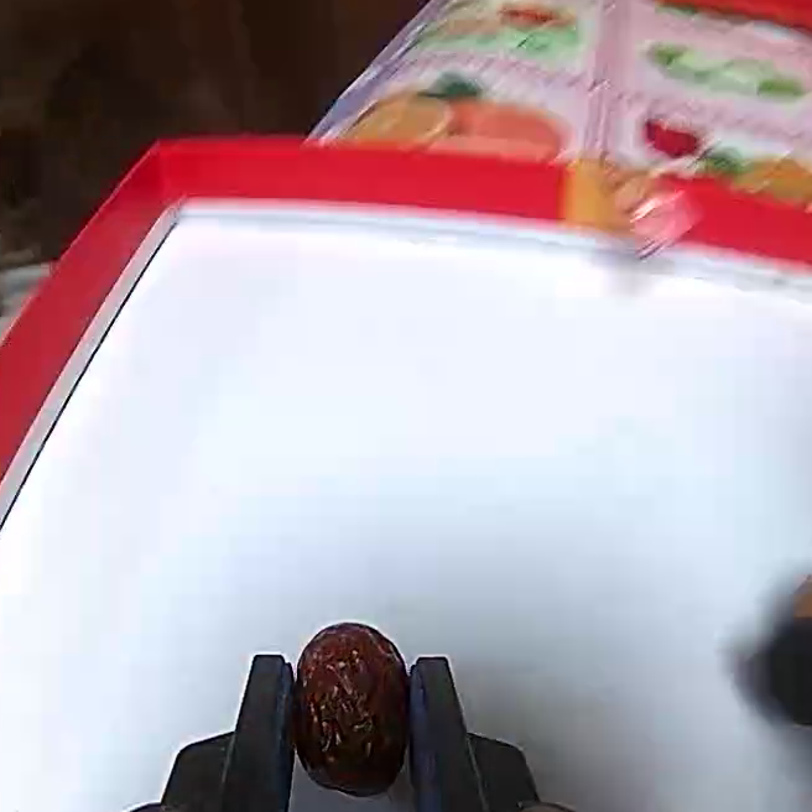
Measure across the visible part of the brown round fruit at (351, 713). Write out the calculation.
Real span ≈ 2.7 cm
Endpoints: (345, 793), (358, 624)
Apparent span = √((358 - 345)² + (793 - 624)²) = 169 px
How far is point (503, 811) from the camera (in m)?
0.080
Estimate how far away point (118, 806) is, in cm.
12.6
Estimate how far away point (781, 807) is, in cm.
11.1
